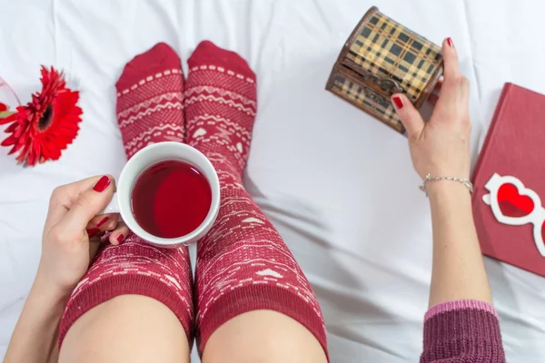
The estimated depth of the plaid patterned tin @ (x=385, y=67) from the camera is 35.2 inches.
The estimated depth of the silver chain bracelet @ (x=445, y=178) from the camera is 36.4 inches.
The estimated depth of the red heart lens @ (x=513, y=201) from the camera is 37.7 inches.
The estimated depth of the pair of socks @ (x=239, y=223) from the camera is 35.0 inches.
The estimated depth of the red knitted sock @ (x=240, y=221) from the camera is 35.1 inches.
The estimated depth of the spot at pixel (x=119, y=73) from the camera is 41.0 inches.
